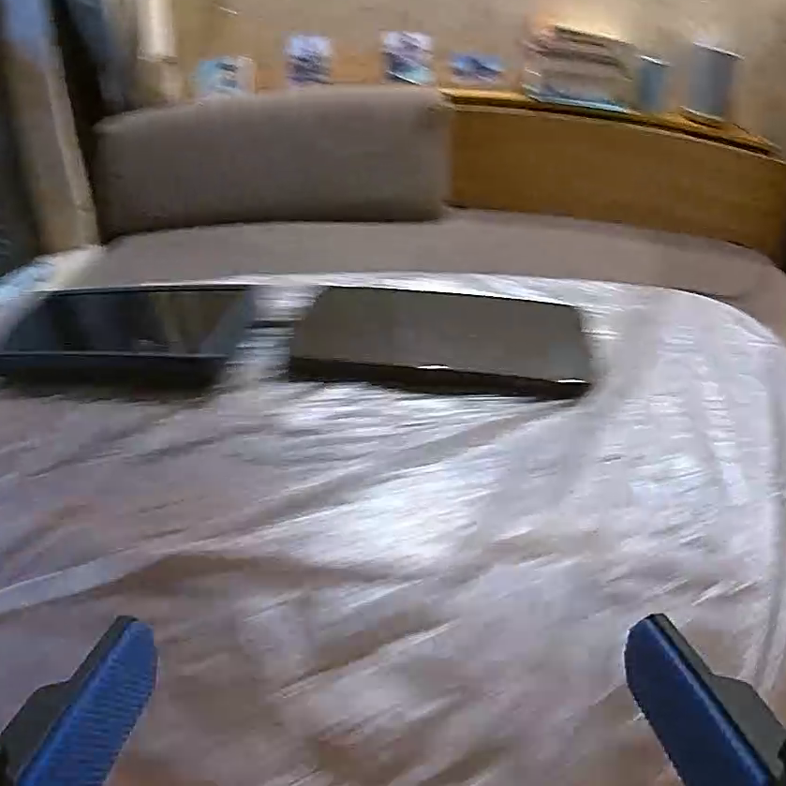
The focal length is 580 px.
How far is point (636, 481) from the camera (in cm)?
19.5
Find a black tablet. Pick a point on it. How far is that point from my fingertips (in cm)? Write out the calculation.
Where the fingertips would meet: at (400, 625), depth ≈ 12.9 cm
Black tablet: at (394, 336), depth ≈ 25.4 cm
Ahead = object depth - fingertip depth = 25.4 - 12.9 = 12.5 cm
Right of the fingertips ≈ -0.2 cm
Down from the fingertips ≈ -9.5 cm
Straight-line distance = sqrt(ahead^2 + right^2 + down^2) = sqrt(12.5^2 + (-0.2)^2 + (-9.5)^2) = 15.7 cm
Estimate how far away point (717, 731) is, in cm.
7.0
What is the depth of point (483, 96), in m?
1.244
